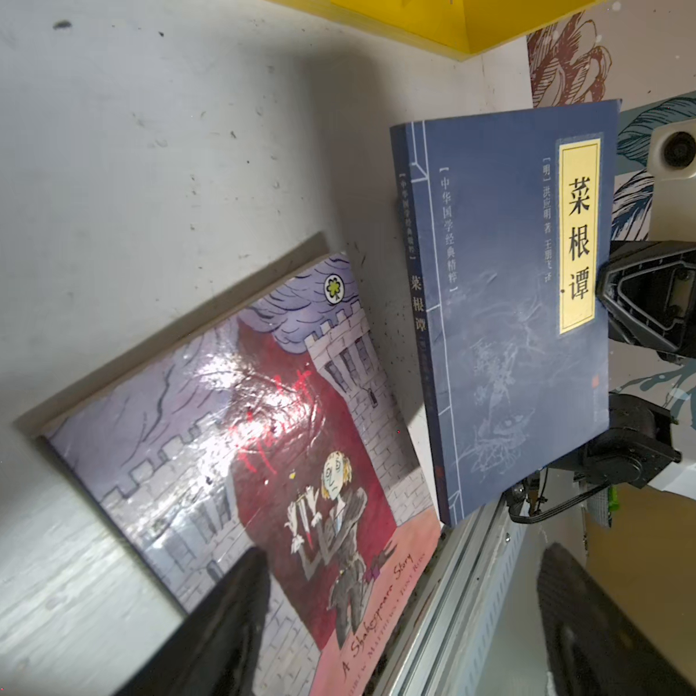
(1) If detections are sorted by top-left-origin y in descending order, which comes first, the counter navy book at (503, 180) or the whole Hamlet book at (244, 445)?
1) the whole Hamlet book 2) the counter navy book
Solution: 1) the whole Hamlet book
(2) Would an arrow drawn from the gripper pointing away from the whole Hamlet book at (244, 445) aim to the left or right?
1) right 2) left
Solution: 1) right
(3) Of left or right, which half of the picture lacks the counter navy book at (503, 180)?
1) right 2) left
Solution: 2) left
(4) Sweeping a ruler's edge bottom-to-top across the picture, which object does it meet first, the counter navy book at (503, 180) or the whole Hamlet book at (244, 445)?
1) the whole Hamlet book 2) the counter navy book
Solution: 1) the whole Hamlet book
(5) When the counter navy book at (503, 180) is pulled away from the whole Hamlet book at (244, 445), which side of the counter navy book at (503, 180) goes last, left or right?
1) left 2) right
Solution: 1) left
